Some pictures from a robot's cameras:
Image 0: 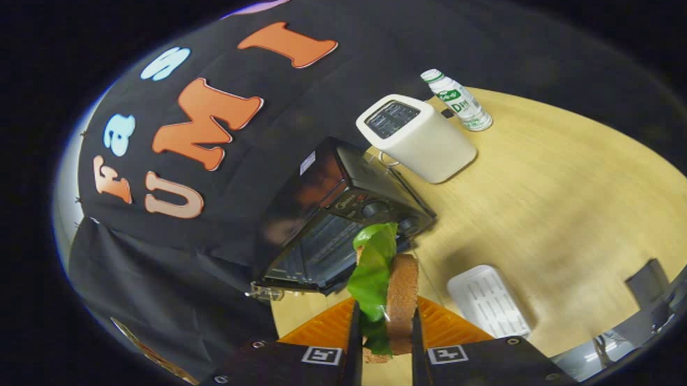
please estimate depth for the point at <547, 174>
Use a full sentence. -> From the lens, the point at <547, 174> is about 237 mm away.
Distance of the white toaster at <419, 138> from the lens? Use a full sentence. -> From where the picture was taken, the white toaster at <419, 138> is about 326 mm away.
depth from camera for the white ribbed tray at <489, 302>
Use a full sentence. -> The white ribbed tray at <489, 302> appears at a camera distance of 207 mm.
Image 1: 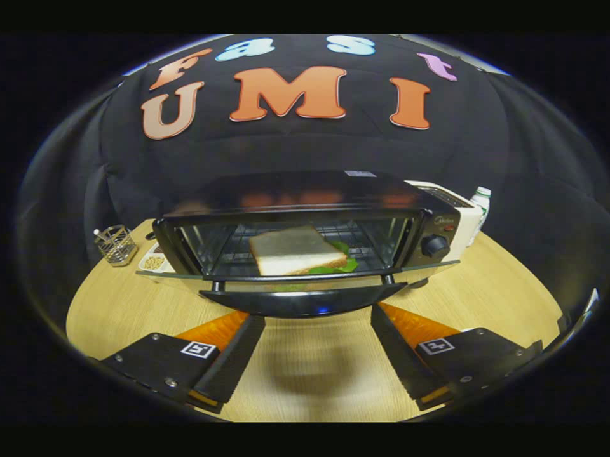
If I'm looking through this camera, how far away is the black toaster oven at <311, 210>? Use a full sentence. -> The camera is separated from the black toaster oven at <311, 210> by 205 mm.
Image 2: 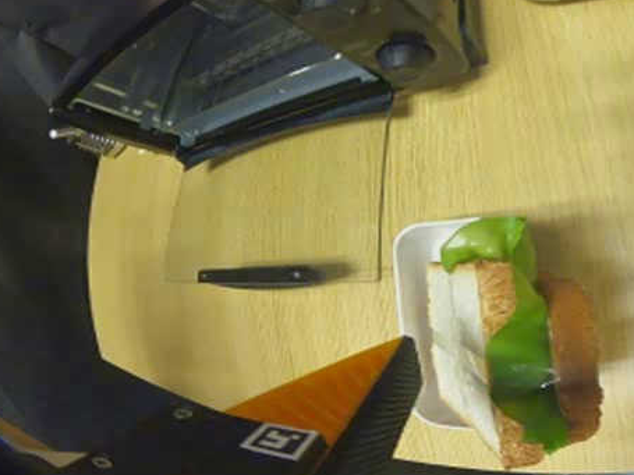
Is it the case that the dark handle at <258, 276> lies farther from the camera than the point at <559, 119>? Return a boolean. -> True
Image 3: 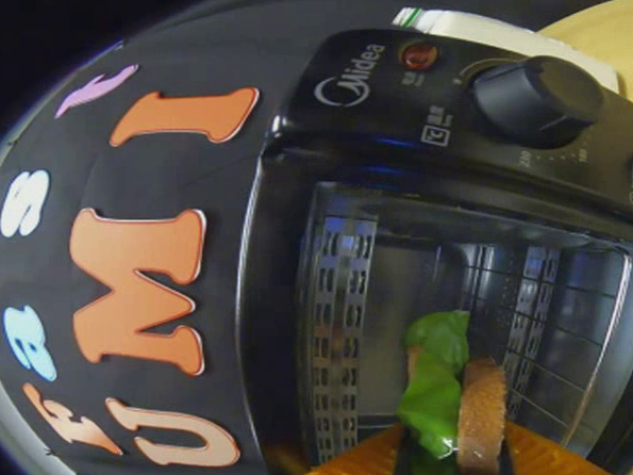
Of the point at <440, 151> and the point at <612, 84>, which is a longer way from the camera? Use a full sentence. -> Comparing the point at <440, 151> with the point at <612, 84>, the object at greater depth is the point at <612, 84>.
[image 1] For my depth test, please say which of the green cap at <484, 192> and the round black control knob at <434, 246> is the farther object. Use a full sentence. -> Comparing the round black control knob at <434, 246> and the green cap at <484, 192>, the more distant object is the green cap.
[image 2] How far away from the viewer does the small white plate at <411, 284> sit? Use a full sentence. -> The z-distance from the camera to the small white plate at <411, 284> is 265 mm.
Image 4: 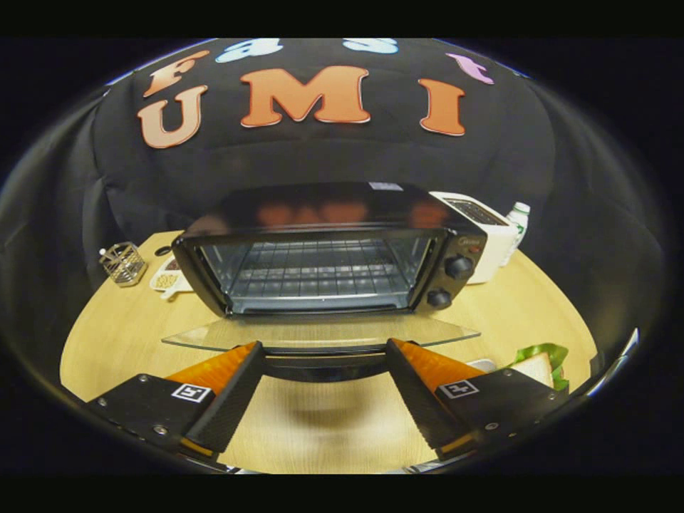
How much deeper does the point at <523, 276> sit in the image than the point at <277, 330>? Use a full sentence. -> Relative to the camera, the point at <523, 276> is deeper than the point at <277, 330> by 126 mm.
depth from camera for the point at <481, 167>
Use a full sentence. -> The camera sees the point at <481, 167> at a depth of 590 mm.
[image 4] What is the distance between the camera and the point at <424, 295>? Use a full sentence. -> The point at <424, 295> has a depth from the camera of 304 mm.
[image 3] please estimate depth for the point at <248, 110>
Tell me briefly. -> The depth at the point at <248, 110> is 524 mm.
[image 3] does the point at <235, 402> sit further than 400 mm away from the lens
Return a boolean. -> True
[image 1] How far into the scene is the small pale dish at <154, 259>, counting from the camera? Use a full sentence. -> Seen from the camera, the small pale dish at <154, 259> lies at a depth of 403 mm.
